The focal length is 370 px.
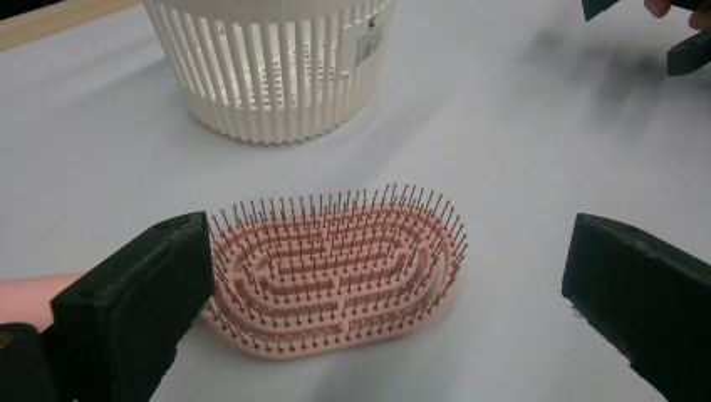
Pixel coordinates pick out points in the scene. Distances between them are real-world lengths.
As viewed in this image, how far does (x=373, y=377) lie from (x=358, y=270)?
0.047 meters

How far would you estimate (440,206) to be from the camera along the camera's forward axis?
0.717 ft

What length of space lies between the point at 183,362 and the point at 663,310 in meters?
0.165

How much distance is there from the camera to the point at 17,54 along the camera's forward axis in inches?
10.63

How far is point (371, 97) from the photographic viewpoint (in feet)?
0.901

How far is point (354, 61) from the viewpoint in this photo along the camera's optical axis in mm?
210

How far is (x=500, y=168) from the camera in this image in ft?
0.796

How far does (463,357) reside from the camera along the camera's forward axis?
6.58 inches

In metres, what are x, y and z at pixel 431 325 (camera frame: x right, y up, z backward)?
(0.037, -0.060, -0.175)

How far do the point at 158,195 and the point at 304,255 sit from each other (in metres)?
0.096

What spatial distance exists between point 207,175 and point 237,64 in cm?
7.0

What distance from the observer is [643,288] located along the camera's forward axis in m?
0.070

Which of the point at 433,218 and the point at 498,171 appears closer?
the point at 433,218

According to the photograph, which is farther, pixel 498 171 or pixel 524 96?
pixel 524 96

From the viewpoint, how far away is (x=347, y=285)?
17.1cm

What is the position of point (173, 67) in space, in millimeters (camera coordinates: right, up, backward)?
(-104, 76, -206)

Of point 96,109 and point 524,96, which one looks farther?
point 524,96
